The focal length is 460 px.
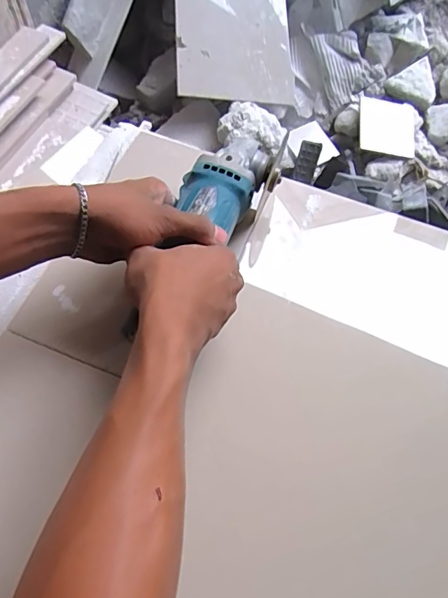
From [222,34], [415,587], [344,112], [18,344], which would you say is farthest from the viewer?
[344,112]

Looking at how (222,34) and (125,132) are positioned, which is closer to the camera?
(125,132)

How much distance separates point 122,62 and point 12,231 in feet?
2.084

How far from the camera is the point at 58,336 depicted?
451 mm

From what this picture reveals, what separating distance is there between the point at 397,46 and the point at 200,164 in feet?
1.813

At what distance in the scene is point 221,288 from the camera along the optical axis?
14.74 inches

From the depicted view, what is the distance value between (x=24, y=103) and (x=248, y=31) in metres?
0.358

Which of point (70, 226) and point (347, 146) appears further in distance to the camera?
point (347, 146)

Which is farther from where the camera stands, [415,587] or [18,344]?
[415,587]

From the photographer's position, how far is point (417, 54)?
2.560ft

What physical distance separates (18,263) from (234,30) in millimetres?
552

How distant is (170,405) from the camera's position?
0.941 feet

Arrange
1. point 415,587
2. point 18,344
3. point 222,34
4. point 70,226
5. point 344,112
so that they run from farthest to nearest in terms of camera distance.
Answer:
1. point 344,112
2. point 222,34
3. point 415,587
4. point 18,344
5. point 70,226

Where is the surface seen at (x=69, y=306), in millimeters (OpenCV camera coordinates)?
(-157, 8, 463)

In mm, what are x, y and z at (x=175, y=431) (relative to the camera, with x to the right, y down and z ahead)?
(-30, 83, 286)

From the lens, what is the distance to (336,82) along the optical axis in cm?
77.4

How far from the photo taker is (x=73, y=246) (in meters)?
0.377

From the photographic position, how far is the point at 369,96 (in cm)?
78.6

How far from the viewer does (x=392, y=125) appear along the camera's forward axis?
0.759 m

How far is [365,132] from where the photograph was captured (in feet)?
2.455

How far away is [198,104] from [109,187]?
44.0 centimetres

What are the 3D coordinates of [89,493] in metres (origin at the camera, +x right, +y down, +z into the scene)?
(-0.075, 0.109, 0.254)

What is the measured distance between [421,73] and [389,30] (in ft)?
0.303
